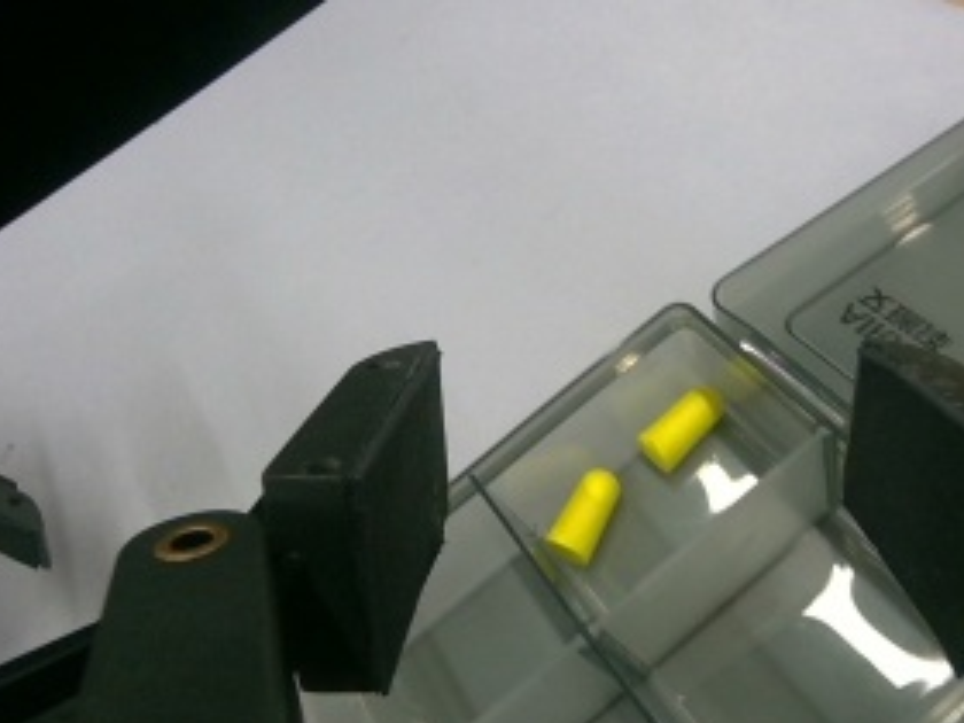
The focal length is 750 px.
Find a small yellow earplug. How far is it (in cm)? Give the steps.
Location: (673, 435)
Edge pixels: (649, 460), (715, 394)
Size in the image = √((715 − 649)² + (460 − 394)²) = 93 px
Physical size ≈ 2.5 cm
Distance = focal length × physical size / size in the image = 750 × 2.5 / 93 = 20.2 cm
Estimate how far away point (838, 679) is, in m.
0.166
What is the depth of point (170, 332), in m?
0.296
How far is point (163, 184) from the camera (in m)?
0.353
